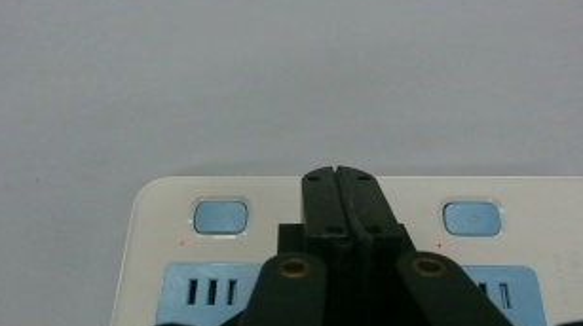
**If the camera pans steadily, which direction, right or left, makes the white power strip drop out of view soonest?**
left

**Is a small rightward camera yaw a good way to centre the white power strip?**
yes

